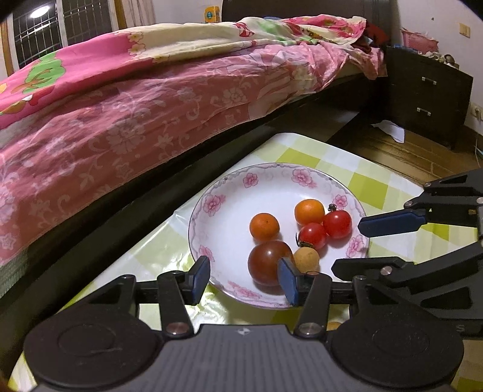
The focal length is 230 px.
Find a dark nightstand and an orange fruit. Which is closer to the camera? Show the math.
Dark nightstand: pixel (421, 101), depth ≈ 85.5 cm
Orange fruit: pixel (264, 225), depth ≈ 21.9 cm
Comparison: 21.9 < 85.5
Closer: orange fruit
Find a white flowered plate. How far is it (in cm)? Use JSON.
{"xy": [272, 188], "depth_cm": 27.9}
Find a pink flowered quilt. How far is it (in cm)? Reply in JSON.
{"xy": [71, 149], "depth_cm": 17.0}
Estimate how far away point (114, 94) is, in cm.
20.0
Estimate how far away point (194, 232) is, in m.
0.22
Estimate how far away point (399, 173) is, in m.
0.73
